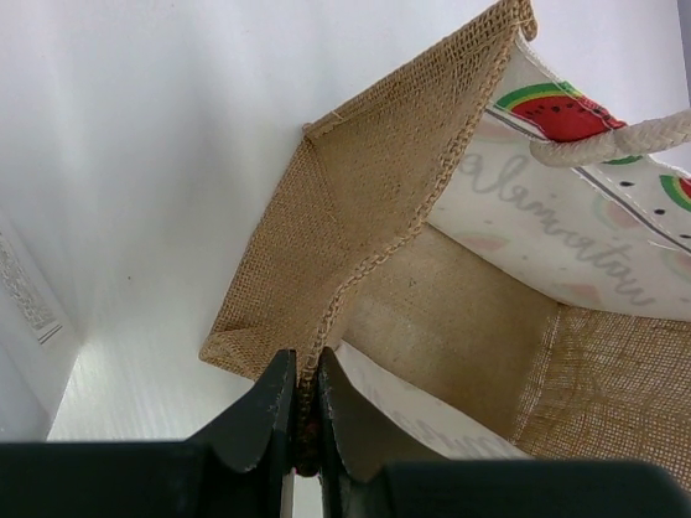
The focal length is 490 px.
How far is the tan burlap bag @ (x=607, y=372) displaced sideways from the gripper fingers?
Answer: 17.6 centimeters right
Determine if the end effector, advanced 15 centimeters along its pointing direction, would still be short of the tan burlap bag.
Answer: no
